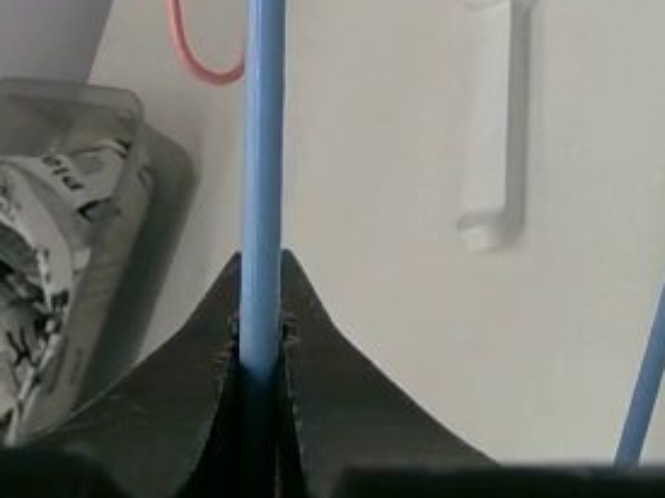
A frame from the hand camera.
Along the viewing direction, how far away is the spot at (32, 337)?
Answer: about 69.2 cm
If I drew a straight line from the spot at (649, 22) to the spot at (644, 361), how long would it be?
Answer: about 19.0 cm
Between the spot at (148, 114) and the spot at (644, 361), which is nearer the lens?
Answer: the spot at (644, 361)
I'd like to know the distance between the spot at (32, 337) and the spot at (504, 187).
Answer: about 36.3 cm
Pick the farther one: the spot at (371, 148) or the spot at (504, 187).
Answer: the spot at (371, 148)
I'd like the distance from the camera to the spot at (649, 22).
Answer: about 53.1 cm
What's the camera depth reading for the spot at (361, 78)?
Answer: about 67.8 cm
